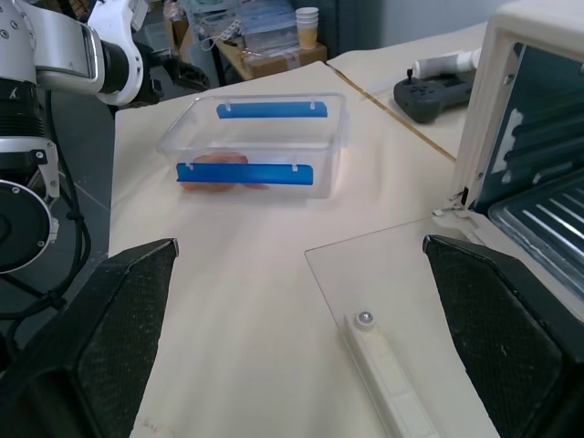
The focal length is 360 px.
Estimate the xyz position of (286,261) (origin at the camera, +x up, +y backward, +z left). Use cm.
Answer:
(-4.1, -33.1, 0.0)

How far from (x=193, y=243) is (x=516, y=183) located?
300 mm

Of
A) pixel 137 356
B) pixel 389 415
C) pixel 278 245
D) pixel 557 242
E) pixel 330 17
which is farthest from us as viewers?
pixel 330 17

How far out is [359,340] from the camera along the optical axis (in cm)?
24.5

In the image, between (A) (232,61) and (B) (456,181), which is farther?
(A) (232,61)

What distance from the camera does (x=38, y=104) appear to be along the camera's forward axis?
27.8cm

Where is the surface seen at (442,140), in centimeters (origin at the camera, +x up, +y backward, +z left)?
(9.5, -44.5, -19.3)

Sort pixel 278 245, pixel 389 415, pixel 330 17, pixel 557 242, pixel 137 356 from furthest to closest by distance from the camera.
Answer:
1. pixel 330 17
2. pixel 278 245
3. pixel 557 242
4. pixel 389 415
5. pixel 137 356

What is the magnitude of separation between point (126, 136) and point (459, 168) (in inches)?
18.18

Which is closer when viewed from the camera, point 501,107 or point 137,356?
point 137,356

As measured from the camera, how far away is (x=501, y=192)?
1.001 ft

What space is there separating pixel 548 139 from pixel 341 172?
0.659ft

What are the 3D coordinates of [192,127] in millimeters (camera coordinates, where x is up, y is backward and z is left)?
(115, -464, 120)

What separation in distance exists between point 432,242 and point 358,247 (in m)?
0.236

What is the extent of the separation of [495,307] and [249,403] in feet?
0.693

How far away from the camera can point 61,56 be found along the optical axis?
0.286m

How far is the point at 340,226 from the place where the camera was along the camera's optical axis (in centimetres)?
35.5

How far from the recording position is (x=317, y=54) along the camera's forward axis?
1.077 meters

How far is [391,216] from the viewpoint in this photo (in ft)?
1.168

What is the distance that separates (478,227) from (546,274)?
57mm

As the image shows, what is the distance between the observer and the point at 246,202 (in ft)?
1.316

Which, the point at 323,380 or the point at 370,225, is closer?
the point at 323,380

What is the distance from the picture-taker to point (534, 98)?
0.819 feet
